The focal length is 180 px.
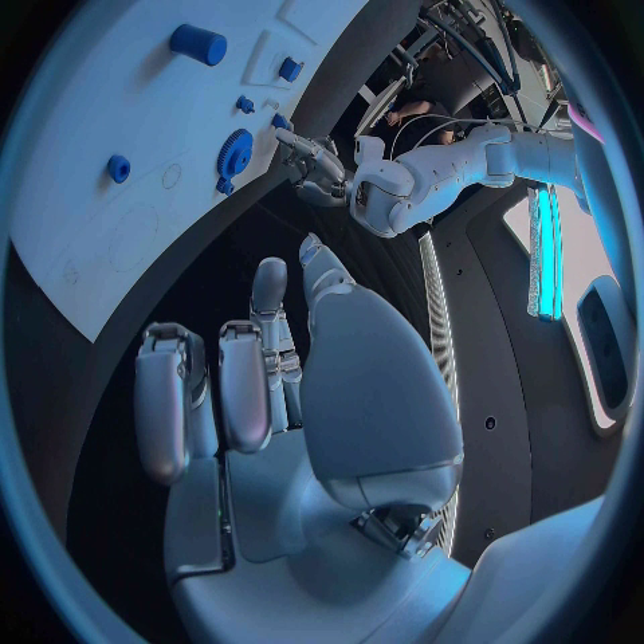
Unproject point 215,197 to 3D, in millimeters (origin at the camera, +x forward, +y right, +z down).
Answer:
(226, -155, -152)

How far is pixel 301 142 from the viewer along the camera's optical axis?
0.738 ft

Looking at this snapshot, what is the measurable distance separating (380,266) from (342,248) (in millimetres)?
430

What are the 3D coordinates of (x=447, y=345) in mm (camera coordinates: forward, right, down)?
(1451, 1237, 179)

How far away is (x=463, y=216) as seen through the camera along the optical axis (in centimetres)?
190.9

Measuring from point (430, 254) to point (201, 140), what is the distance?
272.7 cm

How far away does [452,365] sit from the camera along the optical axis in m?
1.324

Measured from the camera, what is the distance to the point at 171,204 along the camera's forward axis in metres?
0.145

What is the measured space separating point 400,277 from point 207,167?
5.437 feet

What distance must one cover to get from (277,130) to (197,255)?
0.242 m

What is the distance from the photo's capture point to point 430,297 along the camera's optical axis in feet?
6.146

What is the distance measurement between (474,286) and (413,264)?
2.374ft

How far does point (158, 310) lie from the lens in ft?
0.795

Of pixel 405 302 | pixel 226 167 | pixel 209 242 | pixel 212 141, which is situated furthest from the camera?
pixel 405 302

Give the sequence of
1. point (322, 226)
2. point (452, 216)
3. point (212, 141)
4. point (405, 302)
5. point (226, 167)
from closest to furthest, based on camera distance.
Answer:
point (212, 141) → point (226, 167) → point (322, 226) → point (405, 302) → point (452, 216)

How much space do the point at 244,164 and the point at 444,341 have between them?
1.883 metres

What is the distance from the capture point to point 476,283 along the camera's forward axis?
56.25 inches

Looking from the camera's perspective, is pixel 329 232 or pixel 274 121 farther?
pixel 329 232

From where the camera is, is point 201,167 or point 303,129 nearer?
point 201,167

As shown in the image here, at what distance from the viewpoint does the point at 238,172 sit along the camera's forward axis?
0.668 feet

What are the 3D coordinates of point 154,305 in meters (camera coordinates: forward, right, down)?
(0.232, -0.273, -0.023)

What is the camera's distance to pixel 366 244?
51.80 inches
